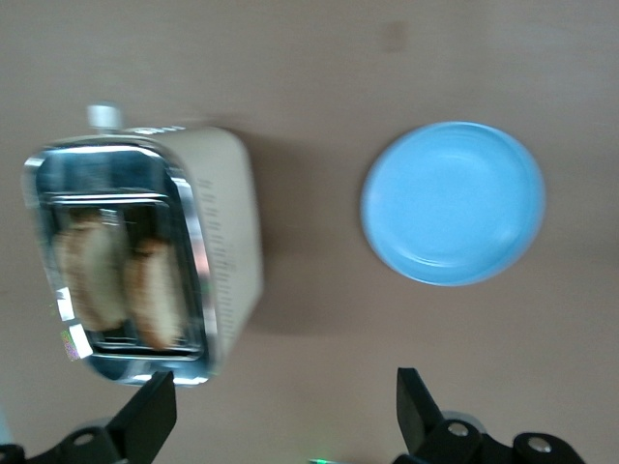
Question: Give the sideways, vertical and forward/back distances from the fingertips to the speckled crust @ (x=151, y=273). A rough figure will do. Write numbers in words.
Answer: Left twelve centimetres, then up two centimetres, then forward fifteen centimetres

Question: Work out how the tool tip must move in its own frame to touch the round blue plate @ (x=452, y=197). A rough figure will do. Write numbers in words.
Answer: Right eighteen centimetres, then up eight centimetres, then forward twenty-nine centimetres

